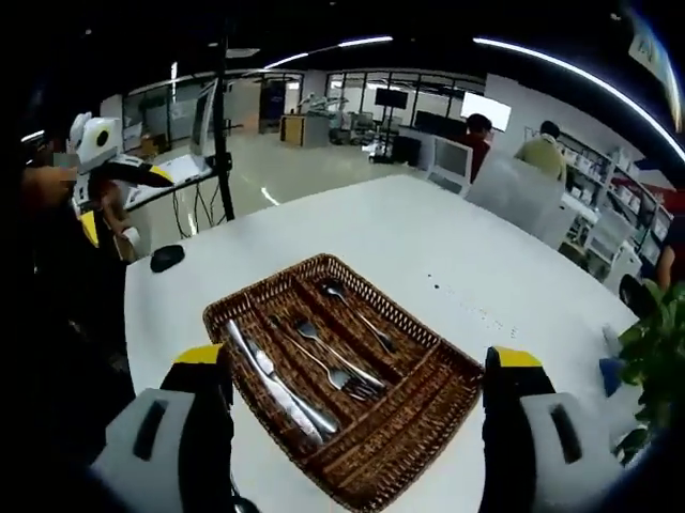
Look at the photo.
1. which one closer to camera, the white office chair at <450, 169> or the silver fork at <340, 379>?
The silver fork.
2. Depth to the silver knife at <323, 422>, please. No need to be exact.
22cm.
